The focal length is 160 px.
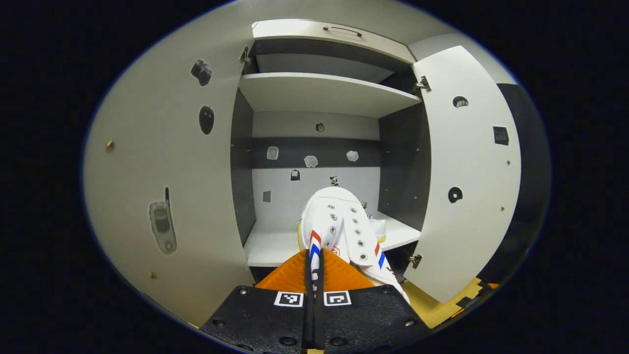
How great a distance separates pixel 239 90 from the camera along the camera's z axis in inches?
10.73

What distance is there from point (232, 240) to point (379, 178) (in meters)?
0.53

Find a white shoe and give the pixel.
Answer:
(339, 221)

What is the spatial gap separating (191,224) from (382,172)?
583mm

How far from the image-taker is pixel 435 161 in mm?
300

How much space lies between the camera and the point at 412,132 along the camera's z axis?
0.38 meters

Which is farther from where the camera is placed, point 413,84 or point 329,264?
point 413,84

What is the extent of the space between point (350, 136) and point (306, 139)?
0.16m

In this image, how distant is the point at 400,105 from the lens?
1.218 ft

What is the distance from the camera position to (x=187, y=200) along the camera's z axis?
4.27 inches

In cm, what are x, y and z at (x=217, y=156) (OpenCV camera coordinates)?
(-12.9, -3.4, 18.0)

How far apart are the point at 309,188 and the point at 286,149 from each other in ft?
0.54

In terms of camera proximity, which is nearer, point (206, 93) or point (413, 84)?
point (206, 93)

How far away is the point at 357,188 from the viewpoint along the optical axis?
21.88 inches

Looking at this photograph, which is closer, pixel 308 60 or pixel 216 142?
pixel 216 142

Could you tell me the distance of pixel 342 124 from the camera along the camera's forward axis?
0.51m

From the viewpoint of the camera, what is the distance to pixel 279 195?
510mm

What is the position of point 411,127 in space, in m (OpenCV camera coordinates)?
(0.288, -0.173, 0.374)
